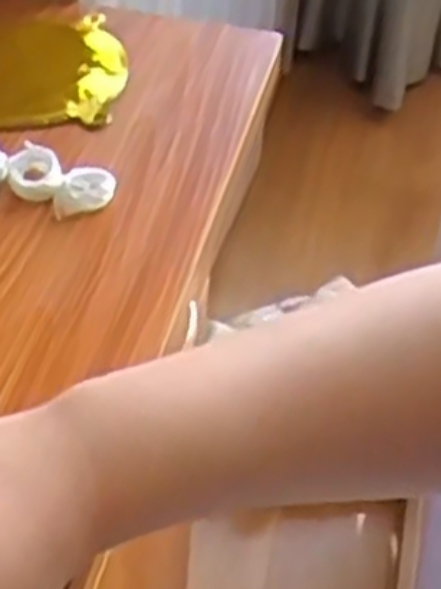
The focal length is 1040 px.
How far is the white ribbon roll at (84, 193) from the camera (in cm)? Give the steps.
Edges: (54, 194), (114, 193)
True size ≈ 3.1 cm
Size in the image = √((114 - 54)² + (194 - 193)²) = 60 px
Depth = focal length · true size / size in the image = 1040 · 3.1 / 60 = 53.7 cm
